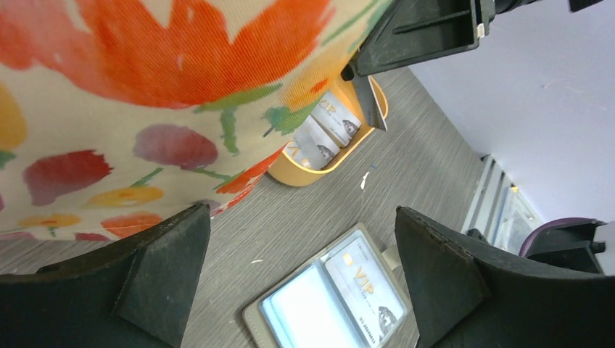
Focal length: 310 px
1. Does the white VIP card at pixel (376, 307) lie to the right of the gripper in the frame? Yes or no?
yes
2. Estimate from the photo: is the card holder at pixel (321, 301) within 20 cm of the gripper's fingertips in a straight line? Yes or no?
yes
